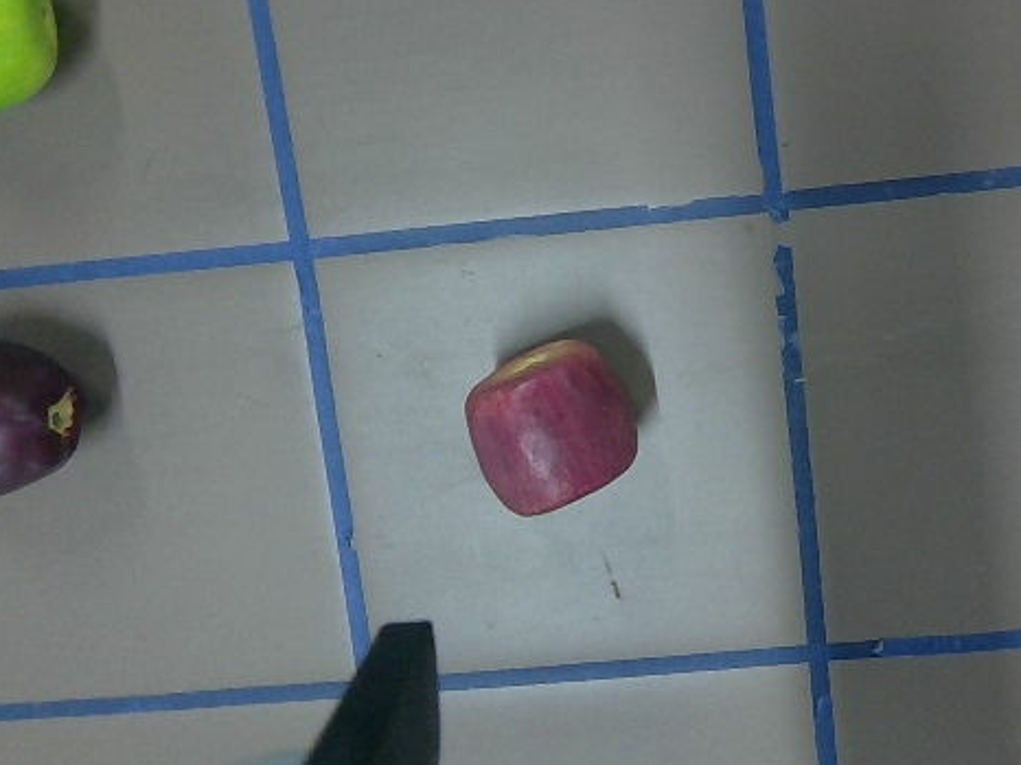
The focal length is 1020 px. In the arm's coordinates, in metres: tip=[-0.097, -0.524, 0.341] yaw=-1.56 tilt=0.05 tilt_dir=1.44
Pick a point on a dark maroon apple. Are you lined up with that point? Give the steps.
Dark maroon apple: pixel (551, 417)
Where the gripper would land: (724, 313)
Error right in the picture ≈ -0.078 m
Error up in the picture ≈ -0.035 m
Picture right, in the arm's axes = (cos(yaw), sin(yaw)) = (cos(-1.56), sin(-1.56)) = (0.011, -1.000)
Picture up, in the arm's axes = (-sin(yaw), cos(yaw)) = (1.000, 0.011)
Move = error right × picture right + error up × picture up = -0.078 × (0.011, -1.000) + (-0.035) × (1.000, 0.011) = (-0.036, 0.078) m
Goal = tip + move = (-0.097, -0.524) + (-0.036, 0.078) = (-0.133, -0.446) m
Length of the move = √((-0.036)² + 0.078²) = 0.086 m
Lined up (within 0.02 m)? 0.086 ≥ 0.02, so no
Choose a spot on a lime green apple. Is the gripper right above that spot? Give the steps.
Lime green apple: pixel (5, 23)
Where the gripper would land: (724, 313)
Error right in the picture ≈ -0.311 m
Error up in the picture ≈ 0.142 m
Picture right, in the arm's axes = (cos(yaw), sin(yaw)) = (cos(-1.56), sin(-1.56)) = (0.011, -1.000)
Picture up, in the arm's axes = (-sin(yaw), cos(yaw)) = (1.000, 0.011)
Move = error right × picture right + error up × picture up = -0.311 × (0.011, -1.000) + 0.142 × (1.000, 0.011) = (0.139, 0.313) m
Goal = tip + move = (-0.097, -0.524) + (0.139, 0.313) = (0.042, -0.211) m
Length of the move = √(0.139² + 0.313²) = 0.342 m
Lined up (within 0.02 m)? 0.342 ≥ 0.02, so no
